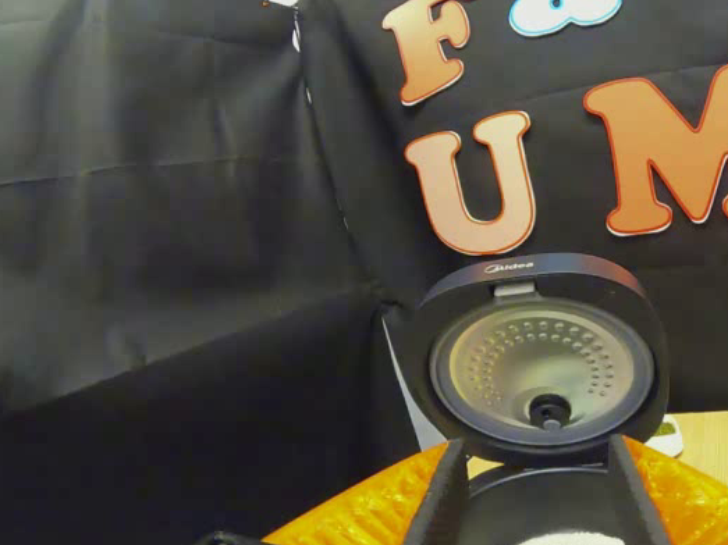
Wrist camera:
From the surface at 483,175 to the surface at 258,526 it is 37.3 inches.
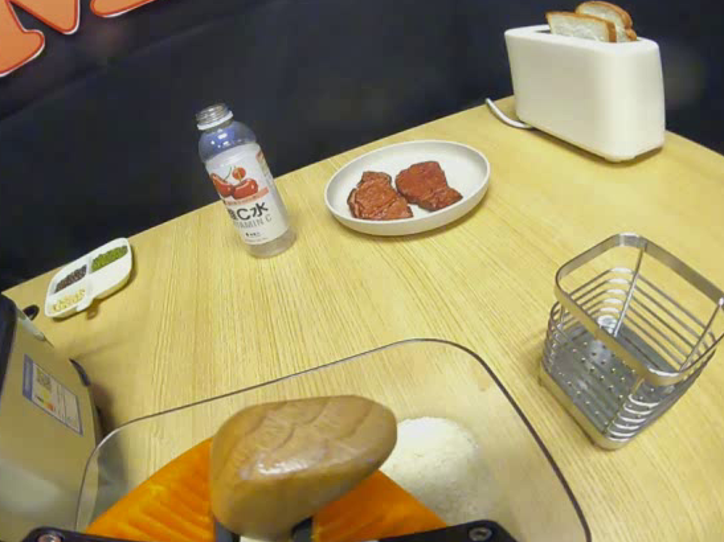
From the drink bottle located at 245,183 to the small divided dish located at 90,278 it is 12.3 inches.
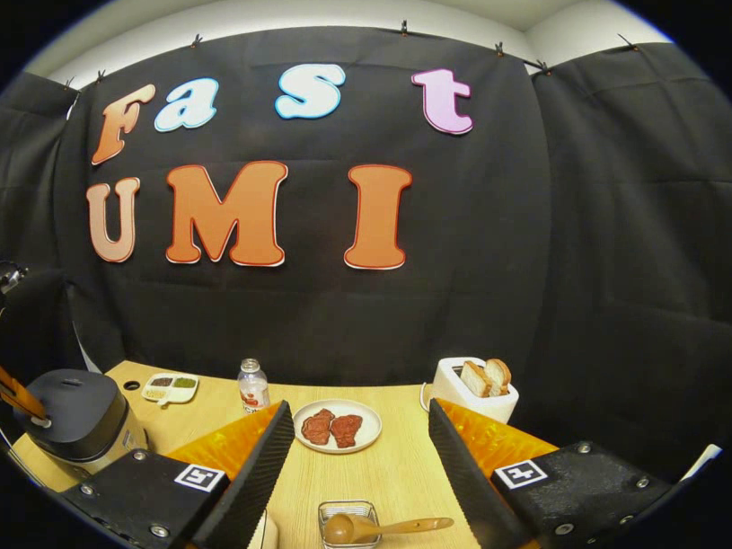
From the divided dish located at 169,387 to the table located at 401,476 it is 24.8 inches.
